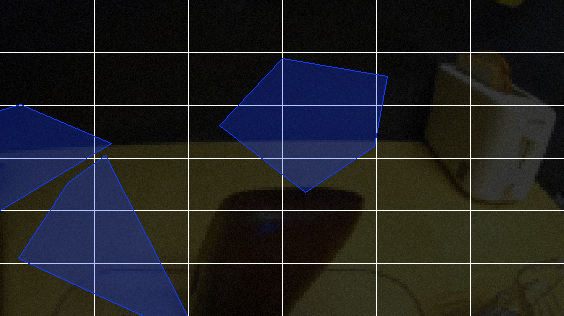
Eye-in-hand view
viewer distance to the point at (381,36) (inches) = 15.5
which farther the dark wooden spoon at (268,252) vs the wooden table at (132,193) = wooden table
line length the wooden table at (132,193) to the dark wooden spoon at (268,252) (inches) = 14.9
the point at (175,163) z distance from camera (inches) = 17.7
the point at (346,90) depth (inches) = 17.9
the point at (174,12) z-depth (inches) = 12.9
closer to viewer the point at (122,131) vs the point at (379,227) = point at (379,227)
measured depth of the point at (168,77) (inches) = 15.9
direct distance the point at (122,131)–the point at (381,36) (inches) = 17.2
